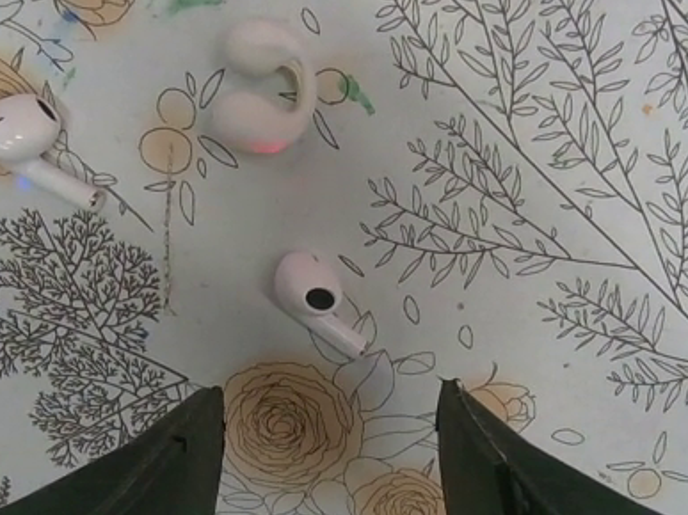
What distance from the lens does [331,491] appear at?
0.19m

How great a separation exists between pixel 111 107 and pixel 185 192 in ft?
0.09

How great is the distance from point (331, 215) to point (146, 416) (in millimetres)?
75

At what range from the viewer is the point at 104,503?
82 millimetres

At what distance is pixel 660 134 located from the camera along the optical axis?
16.3 cm

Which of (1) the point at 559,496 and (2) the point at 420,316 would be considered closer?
(1) the point at 559,496

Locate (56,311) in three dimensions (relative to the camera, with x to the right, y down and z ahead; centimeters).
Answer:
(-7.5, 1.4, 18.1)

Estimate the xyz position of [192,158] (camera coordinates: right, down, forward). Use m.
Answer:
(-0.036, -0.023, 0.169)

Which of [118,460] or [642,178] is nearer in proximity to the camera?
[118,460]

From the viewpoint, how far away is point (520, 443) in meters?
0.11

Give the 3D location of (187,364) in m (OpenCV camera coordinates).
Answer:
(-0.041, 0.028, 0.182)

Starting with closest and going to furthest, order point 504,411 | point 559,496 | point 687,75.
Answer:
point 559,496, point 687,75, point 504,411

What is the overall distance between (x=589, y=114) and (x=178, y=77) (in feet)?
0.31

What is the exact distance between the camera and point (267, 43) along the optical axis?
0.504ft

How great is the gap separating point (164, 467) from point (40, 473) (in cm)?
11.9

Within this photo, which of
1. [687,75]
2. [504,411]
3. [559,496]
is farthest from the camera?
[504,411]

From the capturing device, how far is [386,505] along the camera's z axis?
0.19m

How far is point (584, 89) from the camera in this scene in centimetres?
16.1

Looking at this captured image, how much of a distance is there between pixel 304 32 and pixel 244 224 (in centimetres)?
4.7

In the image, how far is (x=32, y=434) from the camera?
190 millimetres

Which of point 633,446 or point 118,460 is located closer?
point 118,460

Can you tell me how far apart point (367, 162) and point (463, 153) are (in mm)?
22

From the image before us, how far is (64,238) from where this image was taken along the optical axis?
0.18 m
